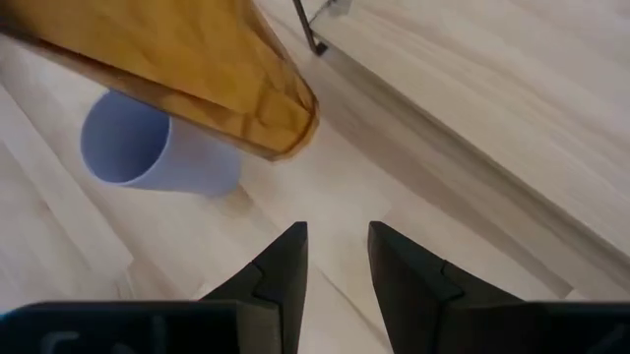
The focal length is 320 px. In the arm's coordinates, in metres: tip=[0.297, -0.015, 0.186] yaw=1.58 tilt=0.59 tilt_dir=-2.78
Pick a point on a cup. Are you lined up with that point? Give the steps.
Cup: at (148, 151)
Spot straight below the gripper: (372, 239)
Error right in the picture ≈ -0.199 m
Error up in the picture ≈ 0.079 m
Picture right, in the arm's axes = (cos(yaw), sin(yaw)) = (cos(1.58), sin(1.58)) = (-0.009, 1.000)
Picture up, in the arm's axes = (-sin(yaw), cos(yaw)) = (-1.000, -0.009)
Move = error right · picture right + error up · picture up = -0.199 · (-0.009, 1.000) + 0.079 · (-1.000, -0.009) = (-0.077, -0.200) m
Goal = tip + move = (0.297, -0.015) + (-0.077, -0.200) = (0.220, -0.215) m
Length of the move = √((-0.077)² + (-0.200)²) = 0.214 m
Lined up (within 0.02 m)? 0.214 ≥ 0.02, so no
